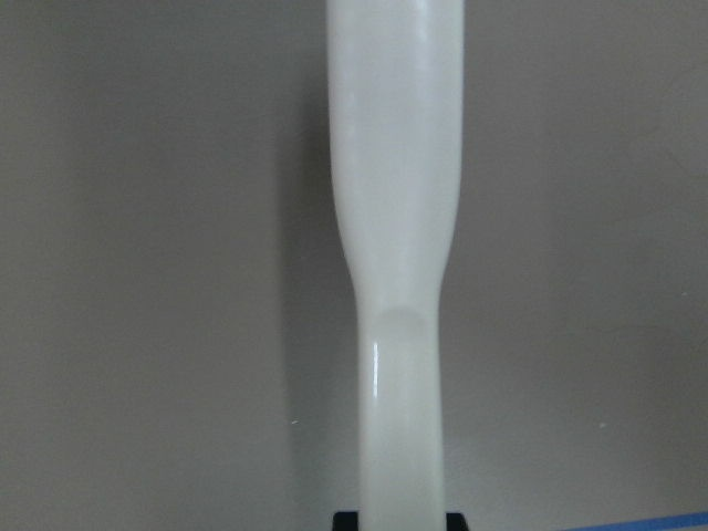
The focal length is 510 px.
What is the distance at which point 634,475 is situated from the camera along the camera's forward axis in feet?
1.142

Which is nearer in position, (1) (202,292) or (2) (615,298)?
(1) (202,292)

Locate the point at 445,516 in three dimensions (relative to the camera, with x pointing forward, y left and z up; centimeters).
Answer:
(16.0, -2.8, -7.9)

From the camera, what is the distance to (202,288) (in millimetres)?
300

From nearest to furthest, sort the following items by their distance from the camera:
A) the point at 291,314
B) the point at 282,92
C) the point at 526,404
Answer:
the point at 282,92, the point at 291,314, the point at 526,404

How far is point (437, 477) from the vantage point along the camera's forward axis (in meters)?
0.157

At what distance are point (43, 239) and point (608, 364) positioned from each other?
35.3 centimetres

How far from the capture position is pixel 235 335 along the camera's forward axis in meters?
0.306

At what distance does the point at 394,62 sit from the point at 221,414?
9.46 inches

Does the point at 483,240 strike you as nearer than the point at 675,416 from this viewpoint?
Yes

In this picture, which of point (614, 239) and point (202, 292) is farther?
point (614, 239)

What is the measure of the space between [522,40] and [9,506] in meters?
0.414

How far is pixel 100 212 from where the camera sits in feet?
0.944

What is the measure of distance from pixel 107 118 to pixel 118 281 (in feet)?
0.298

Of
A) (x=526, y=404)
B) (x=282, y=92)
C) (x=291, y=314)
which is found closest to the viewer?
(x=282, y=92)

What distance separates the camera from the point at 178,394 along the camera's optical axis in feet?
1.012

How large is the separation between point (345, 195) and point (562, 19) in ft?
0.730

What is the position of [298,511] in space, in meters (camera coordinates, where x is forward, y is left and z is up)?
(0.327, 0.037, -0.159)

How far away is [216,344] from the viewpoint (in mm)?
306

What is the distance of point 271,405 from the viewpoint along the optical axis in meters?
0.315

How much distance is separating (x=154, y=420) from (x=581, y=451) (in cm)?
27.6

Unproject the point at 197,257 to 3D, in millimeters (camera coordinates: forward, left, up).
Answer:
(297, 92, 4)

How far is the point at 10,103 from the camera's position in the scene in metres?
0.275
